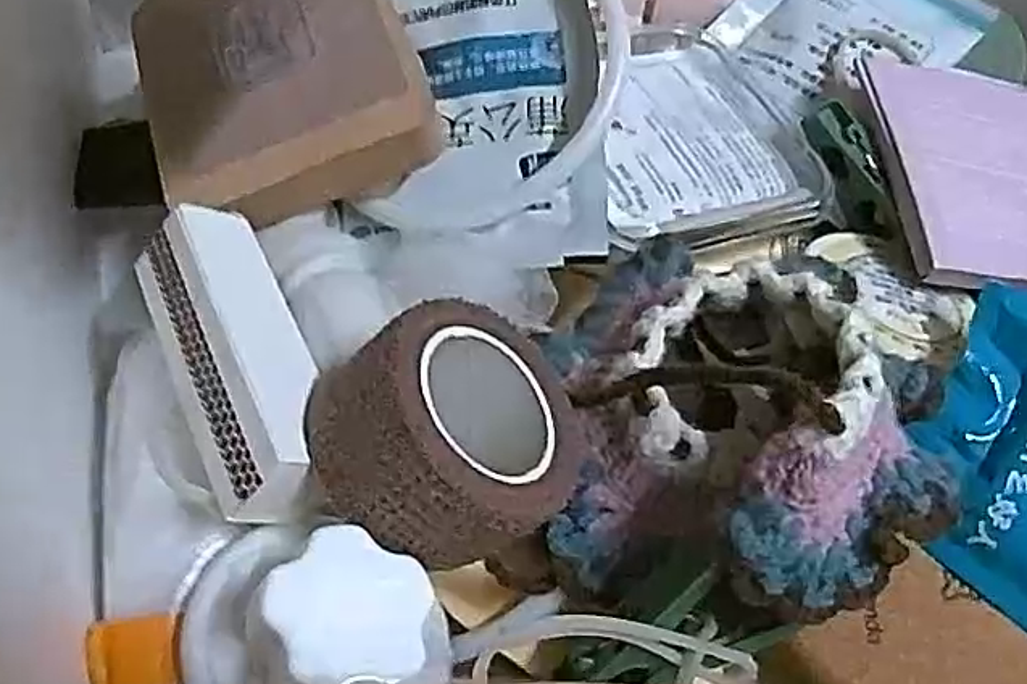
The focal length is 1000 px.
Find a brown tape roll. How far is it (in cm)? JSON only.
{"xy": [442, 436], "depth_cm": 15.8}
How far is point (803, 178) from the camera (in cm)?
23.5
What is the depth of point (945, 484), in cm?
15.9
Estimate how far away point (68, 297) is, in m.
0.21
